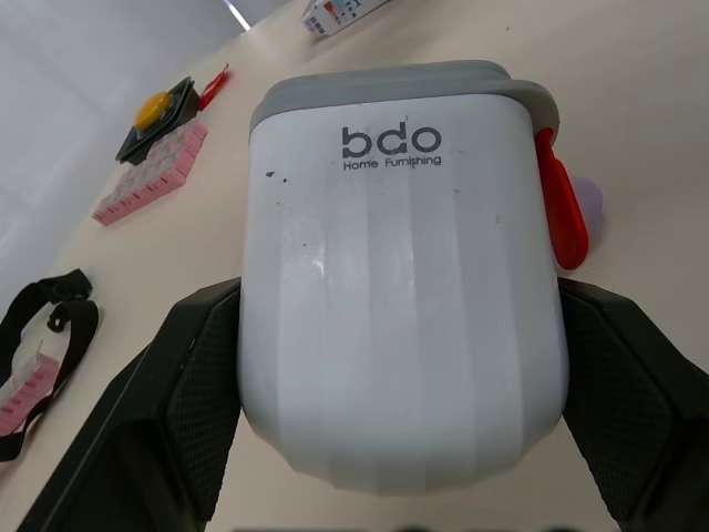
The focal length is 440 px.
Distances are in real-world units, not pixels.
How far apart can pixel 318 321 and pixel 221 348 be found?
0.72 inches

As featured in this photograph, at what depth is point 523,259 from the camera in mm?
77

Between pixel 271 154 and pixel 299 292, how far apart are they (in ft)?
0.106

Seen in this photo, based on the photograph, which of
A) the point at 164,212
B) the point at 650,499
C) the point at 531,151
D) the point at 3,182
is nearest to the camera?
the point at 650,499

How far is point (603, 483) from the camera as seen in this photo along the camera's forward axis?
0.244 feet

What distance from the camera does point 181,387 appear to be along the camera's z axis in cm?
6.2

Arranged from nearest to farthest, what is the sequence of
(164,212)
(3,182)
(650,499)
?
1. (650,499)
2. (164,212)
3. (3,182)

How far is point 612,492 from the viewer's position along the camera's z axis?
0.072 meters

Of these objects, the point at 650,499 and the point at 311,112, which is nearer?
the point at 650,499

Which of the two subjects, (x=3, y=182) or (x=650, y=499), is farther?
(x=3, y=182)

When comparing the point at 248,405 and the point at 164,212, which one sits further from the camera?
the point at 164,212

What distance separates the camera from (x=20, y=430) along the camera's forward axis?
1.191 ft

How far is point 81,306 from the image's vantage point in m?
0.397

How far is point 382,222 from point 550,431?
1.84 inches

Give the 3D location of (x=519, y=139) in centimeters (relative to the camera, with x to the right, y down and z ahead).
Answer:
(3.3, -2.6, 8.8)

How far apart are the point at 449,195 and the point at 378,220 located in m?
0.014

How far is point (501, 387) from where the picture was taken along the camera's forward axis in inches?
2.73

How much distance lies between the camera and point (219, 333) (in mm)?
78

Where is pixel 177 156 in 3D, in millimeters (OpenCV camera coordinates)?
(-197, -121, 480)

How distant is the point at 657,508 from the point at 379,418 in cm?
4.3

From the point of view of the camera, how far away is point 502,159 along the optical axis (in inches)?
3.32

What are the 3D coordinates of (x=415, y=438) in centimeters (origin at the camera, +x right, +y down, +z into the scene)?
(1.0, 2.7, 6.9)

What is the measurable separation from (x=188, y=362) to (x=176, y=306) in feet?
0.052
